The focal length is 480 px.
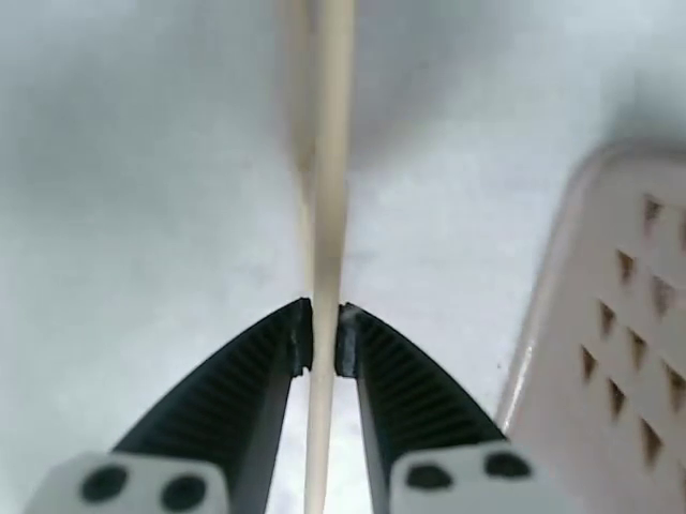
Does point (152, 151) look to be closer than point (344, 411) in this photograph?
Yes

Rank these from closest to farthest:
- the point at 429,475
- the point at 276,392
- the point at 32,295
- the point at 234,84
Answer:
the point at 429,475 → the point at 276,392 → the point at 234,84 → the point at 32,295

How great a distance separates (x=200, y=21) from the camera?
13.1cm

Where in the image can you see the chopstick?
(331,161)

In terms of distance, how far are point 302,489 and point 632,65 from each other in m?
0.19

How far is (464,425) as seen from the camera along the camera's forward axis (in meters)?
0.09

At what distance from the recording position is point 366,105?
5.58 inches

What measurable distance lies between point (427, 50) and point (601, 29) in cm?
5.0

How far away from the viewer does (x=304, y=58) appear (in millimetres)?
135

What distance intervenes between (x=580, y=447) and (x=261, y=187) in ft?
0.41

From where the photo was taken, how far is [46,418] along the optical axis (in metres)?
0.18

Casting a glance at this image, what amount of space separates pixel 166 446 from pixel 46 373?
0.385 ft

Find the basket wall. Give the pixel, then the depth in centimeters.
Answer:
(611, 320), 13.9 centimeters

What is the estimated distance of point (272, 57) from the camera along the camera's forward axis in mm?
135

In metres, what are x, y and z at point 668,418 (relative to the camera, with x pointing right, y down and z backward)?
(0.073, 0.037, -0.112)

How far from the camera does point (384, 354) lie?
115 mm

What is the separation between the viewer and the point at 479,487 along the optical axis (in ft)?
0.25

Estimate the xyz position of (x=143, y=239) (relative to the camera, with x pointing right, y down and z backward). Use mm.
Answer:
(-67, -6, -155)

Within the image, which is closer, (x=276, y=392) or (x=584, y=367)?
(x=276, y=392)
